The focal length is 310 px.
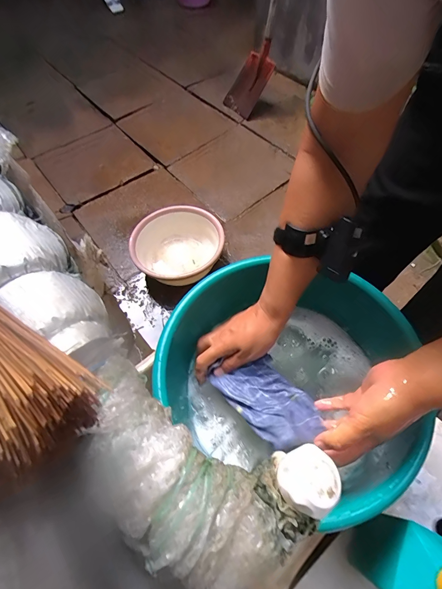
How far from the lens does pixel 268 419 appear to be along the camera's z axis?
0.40 meters

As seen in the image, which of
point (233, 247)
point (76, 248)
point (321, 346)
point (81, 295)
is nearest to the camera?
point (81, 295)

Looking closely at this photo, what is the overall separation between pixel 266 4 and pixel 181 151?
48.88 inches

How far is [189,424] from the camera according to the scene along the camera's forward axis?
0.48 m

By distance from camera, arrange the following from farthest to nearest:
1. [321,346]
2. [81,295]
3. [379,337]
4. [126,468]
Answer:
[321,346]
[379,337]
[81,295]
[126,468]

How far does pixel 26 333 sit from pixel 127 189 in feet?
4.83

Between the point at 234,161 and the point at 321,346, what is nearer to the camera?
the point at 321,346

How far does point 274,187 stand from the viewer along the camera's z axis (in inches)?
57.92

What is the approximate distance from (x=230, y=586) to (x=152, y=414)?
0.402ft

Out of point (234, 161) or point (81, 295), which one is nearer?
point (81, 295)

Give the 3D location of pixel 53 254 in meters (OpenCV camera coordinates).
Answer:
(-0.160, -0.038, 0.297)

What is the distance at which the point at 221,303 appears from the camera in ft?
1.80

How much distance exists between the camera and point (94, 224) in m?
1.36

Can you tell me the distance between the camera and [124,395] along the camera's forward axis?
245 millimetres

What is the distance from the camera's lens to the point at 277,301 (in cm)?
41.0

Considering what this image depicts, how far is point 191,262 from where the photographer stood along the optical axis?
1259 millimetres

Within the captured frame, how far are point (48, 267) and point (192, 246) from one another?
1072 mm

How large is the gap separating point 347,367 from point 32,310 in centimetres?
45.6

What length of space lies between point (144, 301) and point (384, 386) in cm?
97.8

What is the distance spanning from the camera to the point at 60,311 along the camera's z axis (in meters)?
0.26

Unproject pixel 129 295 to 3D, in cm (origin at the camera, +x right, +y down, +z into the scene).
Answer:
(-34.6, 0.4, 117.5)

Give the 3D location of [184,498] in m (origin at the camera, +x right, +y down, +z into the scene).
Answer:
(-0.025, 0.142, 0.215)

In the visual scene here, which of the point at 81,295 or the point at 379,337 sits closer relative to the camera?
the point at 81,295
